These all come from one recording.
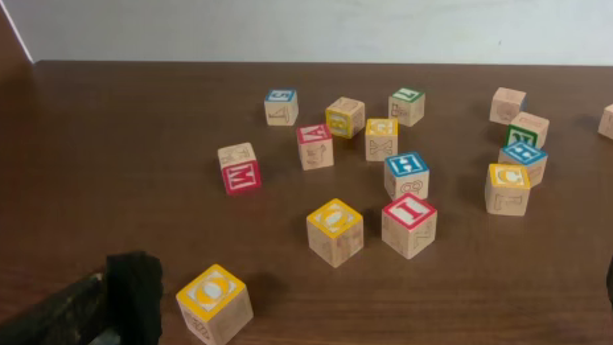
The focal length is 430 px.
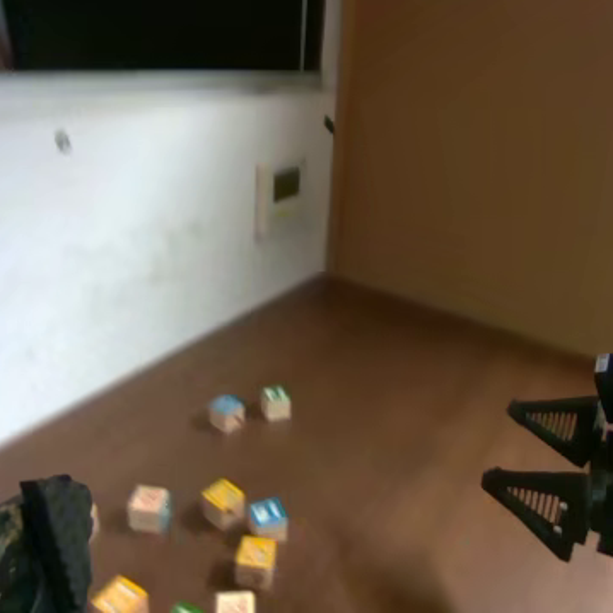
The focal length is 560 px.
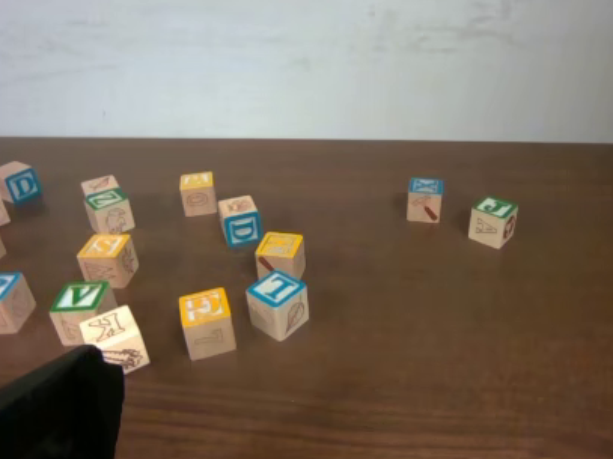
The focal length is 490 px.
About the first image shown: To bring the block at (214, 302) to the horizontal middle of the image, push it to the right.
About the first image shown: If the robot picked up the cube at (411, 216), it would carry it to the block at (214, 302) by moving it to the left in the frame.
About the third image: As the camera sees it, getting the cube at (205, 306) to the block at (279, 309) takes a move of 49 millimeters right, 2 millimeters down and 1 millimeter back.
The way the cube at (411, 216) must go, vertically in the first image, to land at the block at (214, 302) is down.
